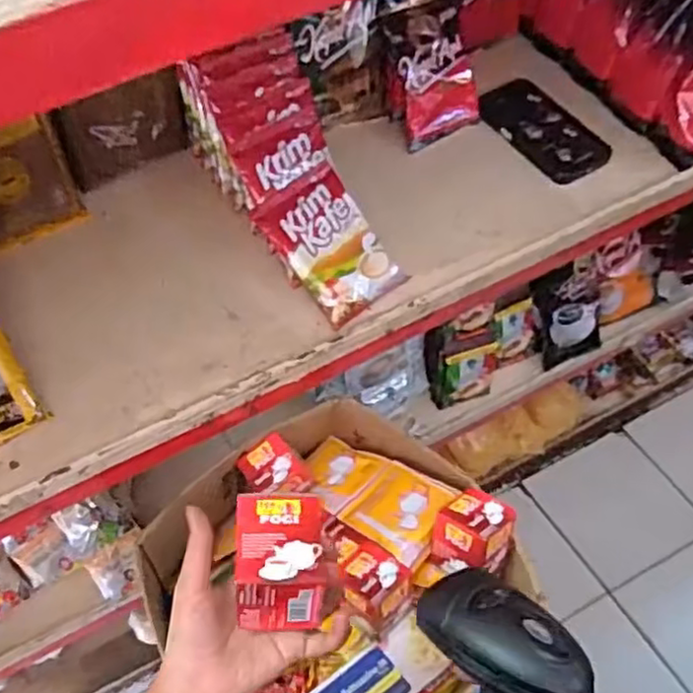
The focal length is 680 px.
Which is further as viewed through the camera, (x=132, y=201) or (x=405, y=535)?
(x=132, y=201)

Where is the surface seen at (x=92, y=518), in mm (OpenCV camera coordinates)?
(-340, 230, 840)

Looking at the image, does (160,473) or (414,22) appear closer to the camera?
(414,22)

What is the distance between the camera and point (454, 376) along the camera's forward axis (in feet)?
3.61

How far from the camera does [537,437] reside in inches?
62.08

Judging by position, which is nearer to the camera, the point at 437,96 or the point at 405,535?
the point at 405,535

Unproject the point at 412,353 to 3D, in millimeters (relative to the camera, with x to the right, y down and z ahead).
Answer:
(94, 20, 1065)

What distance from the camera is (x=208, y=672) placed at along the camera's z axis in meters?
0.40

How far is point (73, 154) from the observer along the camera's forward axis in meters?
0.75

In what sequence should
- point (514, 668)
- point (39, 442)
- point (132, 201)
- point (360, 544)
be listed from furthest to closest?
1. point (132, 201)
2. point (360, 544)
3. point (39, 442)
4. point (514, 668)

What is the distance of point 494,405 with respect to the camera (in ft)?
3.89

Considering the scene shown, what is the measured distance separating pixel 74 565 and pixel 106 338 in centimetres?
41.8

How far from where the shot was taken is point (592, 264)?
3.808 feet

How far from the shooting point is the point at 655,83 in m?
0.88

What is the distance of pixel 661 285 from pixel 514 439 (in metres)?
0.42

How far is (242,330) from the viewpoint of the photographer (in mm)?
707

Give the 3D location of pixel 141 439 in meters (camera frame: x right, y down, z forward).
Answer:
(-0.198, 0.091, 0.622)

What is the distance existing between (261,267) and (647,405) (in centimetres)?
133.5

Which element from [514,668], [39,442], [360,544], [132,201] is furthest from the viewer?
[132,201]

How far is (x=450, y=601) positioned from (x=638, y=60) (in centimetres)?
74.0

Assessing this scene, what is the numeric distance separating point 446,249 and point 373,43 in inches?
10.05

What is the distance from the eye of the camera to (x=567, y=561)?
1.53 metres

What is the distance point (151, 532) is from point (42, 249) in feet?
1.11
